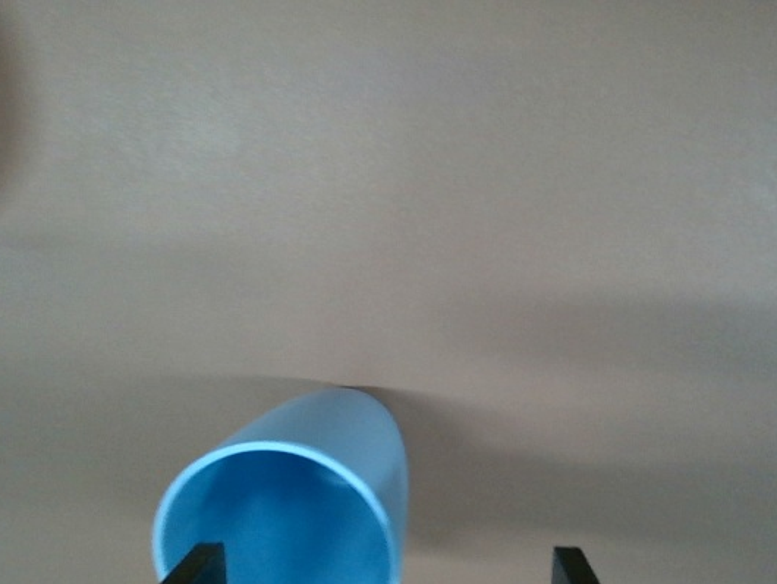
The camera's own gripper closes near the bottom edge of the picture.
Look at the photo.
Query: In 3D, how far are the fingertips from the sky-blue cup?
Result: approx. 11.2cm
